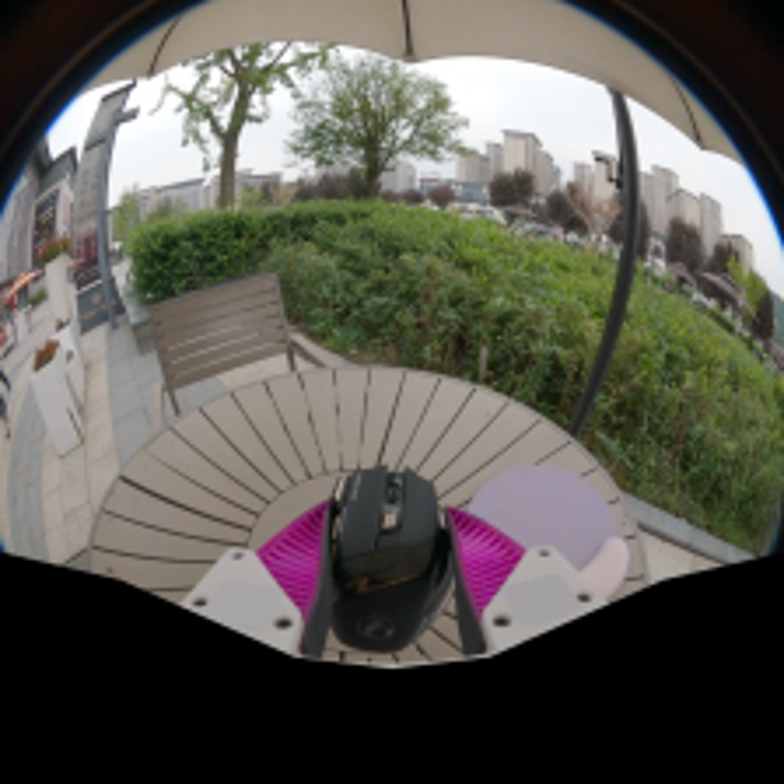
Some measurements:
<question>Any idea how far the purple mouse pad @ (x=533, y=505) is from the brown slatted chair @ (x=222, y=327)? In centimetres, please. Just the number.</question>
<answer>99.9</answer>
